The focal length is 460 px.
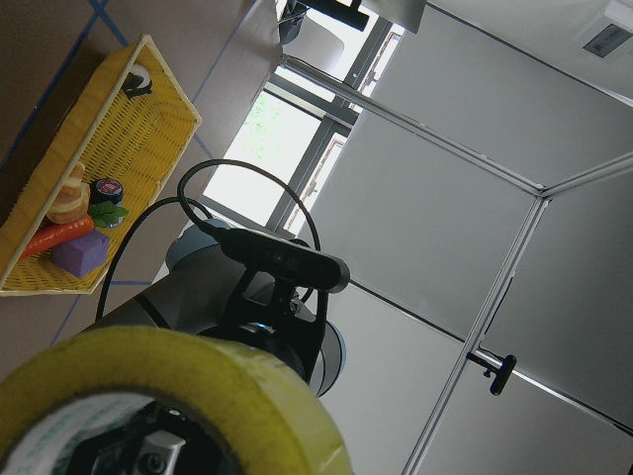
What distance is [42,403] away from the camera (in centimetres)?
12.8

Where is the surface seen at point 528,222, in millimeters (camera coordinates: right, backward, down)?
(652, -1410, -53)

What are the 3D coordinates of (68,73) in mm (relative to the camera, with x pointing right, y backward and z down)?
(-325, -600, -217)

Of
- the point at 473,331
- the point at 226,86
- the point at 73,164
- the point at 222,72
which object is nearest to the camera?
the point at 73,164

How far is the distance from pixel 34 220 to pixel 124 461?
51.8cm

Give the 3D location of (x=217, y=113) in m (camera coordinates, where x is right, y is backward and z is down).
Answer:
(-0.253, -1.168, -0.321)

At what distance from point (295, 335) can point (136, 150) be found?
666 millimetres

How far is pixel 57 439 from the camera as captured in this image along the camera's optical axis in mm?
148

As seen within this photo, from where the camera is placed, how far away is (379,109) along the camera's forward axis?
1.41 metres

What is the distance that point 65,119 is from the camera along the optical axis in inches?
25.00

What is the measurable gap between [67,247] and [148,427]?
25.20 inches

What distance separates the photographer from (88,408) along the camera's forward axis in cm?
14.0

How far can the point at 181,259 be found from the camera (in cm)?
40.8

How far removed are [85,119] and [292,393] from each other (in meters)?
0.61

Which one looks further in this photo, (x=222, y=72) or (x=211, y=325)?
(x=222, y=72)

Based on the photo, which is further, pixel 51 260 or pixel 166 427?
pixel 51 260

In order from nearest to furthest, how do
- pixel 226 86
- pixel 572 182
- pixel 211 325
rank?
pixel 211 325 → pixel 226 86 → pixel 572 182

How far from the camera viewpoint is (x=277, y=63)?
1413 mm

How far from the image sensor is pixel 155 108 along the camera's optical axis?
0.84 m

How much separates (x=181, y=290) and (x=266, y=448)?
0.28 metres

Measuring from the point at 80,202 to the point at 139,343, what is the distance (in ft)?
2.13

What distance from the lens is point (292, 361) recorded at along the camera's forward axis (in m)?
0.30

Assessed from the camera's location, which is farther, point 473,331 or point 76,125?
point 473,331
